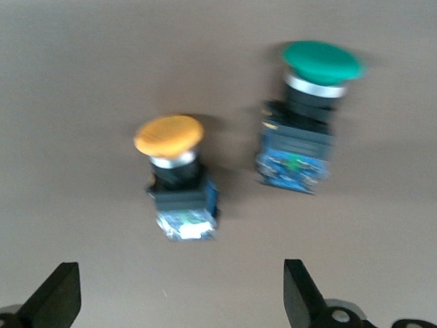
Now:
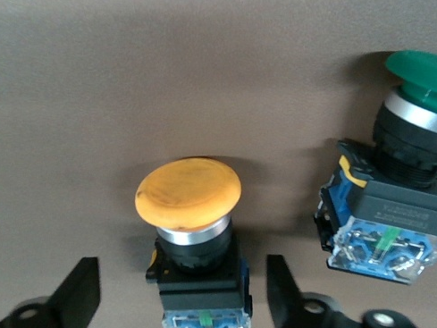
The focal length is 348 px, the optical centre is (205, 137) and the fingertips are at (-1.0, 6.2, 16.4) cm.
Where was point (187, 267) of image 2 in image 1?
[170, 184]
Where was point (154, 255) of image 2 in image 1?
[151, 179]
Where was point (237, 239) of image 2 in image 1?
[203, 168]
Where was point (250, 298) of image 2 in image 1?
[218, 211]
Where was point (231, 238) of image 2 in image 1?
[199, 166]
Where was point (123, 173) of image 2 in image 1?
[130, 127]
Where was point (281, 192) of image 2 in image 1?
[234, 137]
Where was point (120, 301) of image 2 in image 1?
[133, 217]
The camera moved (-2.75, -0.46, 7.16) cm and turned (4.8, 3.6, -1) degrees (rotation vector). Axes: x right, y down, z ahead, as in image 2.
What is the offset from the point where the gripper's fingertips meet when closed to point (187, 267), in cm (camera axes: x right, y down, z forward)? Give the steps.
In image 1: (170, 184)
Lens distortion: small
Without the rotation = (170, 184) rotated by (-4.8, -3.6, 1) degrees = (146, 214)
Shift in y = 214 − 267 = -53 px
Pixels from centre = 214 − 137 = 77 px
Depth = (focal length × move down − pixels from centre × move ahead) ÷ shift = (348 × (-0.46) − 77 × 7.16) ÷ (-53) = (-160.08 − 551.32) ÷ (-53) = -711.4 ÷ (-53) = 13.4 cm
Right of the camera = (x − centre x) × depth ÷ focal length = (187 − 205) × 13.4 ÷ 348 = -0.7 cm
Down from the camera = (y − centre y) × depth ÷ focal length = (267 − 137) × 13.4 ÷ 348 = 5.0 cm
Offset = (right, down, depth) − fingertips = (-0.7, 5.0, 13.4) − (-1.0, 6.2, 16.4) = (0.3, -1.2, -3.0) cm
Between the fingers? maybe
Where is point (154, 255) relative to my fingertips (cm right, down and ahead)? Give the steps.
In image 1: (151, 179)
Lens distortion: small
Without the rotation = (151, 179) rotated by (-4.8, -3.6, 1) degrees = (126, 208)
Shift in y = 208 − 255 = -47 px
Pixels from centre = 208 − 137 = 71 px
Depth = (focal length × move down − pixels from centre × move ahead) ÷ shift = (348 × (-0.46) − 71 × 7.16) ÷ (-47) = (-160.08 − 508.36) ÷ (-47) = -668.44 ÷ (-47) = 14.2 cm
Right of the camera = (x − centre x) × depth ÷ focal length = (154 − 205) × 14.2 ÷ 348 = -2.1 cm
Down from the camera = (y − centre y) × depth ÷ focal length = (255 − 137) × 14.2 ÷ 348 = 4.8 cm
Offset = (right, down, depth) − fingertips = (-2.1, 4.8, 14.2) − (-1.0, 6.2, 16.4) = (-1.1, -1.4, -2.2) cm
Between the fingers? maybe
